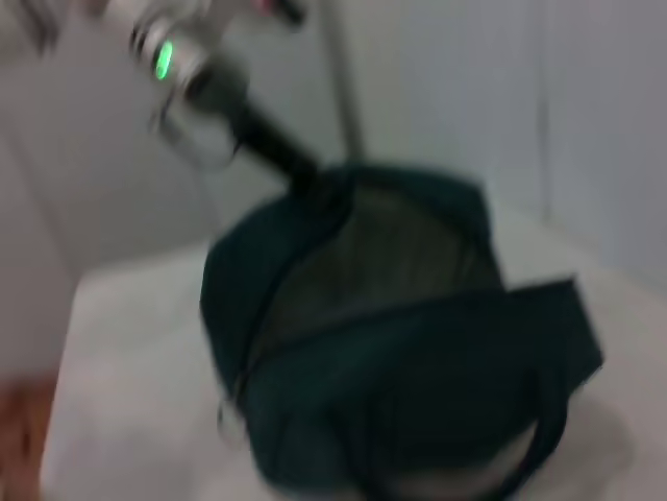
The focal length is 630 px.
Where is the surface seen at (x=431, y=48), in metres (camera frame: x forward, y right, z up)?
(0.853, 0.123, 0.274)

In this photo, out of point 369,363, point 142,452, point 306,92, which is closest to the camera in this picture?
point 369,363

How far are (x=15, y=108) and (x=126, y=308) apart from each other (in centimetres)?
89.1

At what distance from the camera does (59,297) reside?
1635mm

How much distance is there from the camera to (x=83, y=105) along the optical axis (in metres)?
1.428

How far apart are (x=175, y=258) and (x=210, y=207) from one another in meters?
0.776

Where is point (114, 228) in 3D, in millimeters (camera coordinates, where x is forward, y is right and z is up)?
(1571, -560, 60)

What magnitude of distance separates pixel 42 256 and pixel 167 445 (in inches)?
47.11

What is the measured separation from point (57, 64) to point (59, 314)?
646 millimetres

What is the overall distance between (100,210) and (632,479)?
1377 mm

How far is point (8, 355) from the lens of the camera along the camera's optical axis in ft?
5.566

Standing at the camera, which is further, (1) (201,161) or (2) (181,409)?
(1) (201,161)

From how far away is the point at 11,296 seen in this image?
63.15 inches

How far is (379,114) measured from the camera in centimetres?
112.0

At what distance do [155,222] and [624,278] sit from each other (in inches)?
47.91

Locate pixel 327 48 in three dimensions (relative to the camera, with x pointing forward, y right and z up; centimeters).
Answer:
(135.2, -2.7, 43.4)

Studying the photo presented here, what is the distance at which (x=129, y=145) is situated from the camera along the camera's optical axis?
1.486 metres

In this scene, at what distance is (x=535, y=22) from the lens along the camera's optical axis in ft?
2.057

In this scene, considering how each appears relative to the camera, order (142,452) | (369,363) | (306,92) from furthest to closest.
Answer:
1. (306,92)
2. (142,452)
3. (369,363)

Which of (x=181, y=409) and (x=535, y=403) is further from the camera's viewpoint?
(x=181, y=409)

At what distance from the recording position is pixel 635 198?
1.946 feet

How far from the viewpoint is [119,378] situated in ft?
2.045

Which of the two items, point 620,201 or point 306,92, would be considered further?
point 306,92
